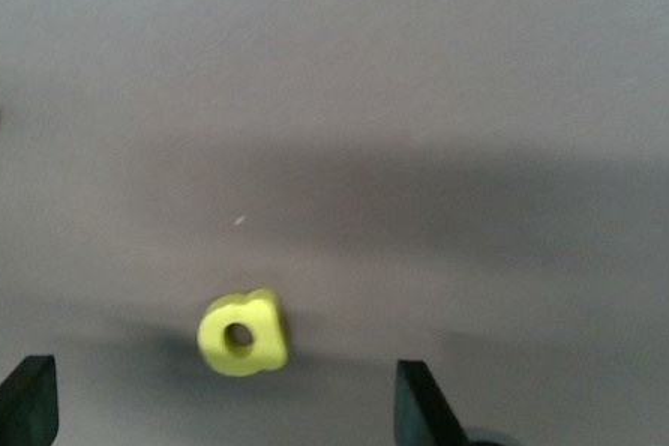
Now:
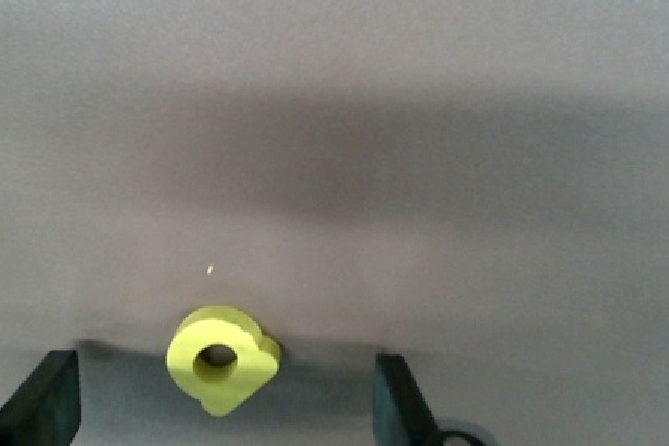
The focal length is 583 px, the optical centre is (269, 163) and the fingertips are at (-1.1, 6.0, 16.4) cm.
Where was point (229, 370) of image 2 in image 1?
[248, 350]
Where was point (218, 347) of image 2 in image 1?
[239, 328]
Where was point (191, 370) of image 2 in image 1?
[217, 346]
